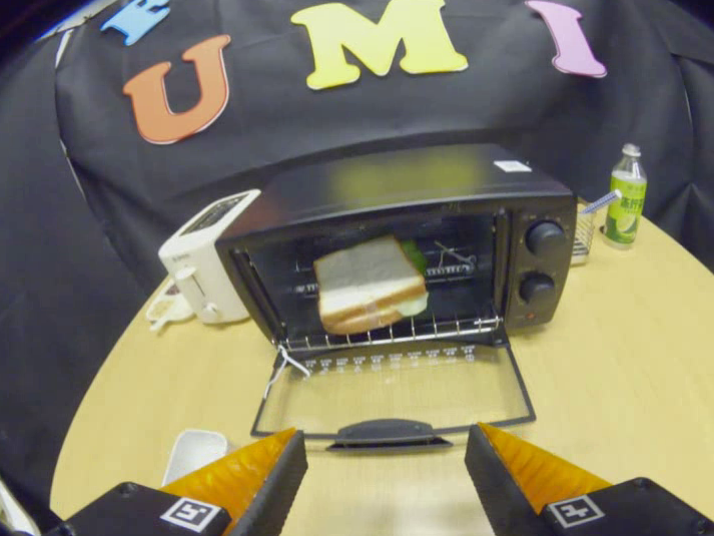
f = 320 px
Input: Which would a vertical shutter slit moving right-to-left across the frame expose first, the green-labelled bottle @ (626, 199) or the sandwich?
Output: the green-labelled bottle
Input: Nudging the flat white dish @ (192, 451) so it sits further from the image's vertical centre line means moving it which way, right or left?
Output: left
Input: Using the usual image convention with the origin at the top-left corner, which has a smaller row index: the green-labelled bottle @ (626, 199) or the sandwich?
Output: the green-labelled bottle
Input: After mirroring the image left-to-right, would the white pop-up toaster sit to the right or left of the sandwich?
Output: right
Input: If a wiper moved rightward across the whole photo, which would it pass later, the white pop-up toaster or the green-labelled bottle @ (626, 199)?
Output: the green-labelled bottle
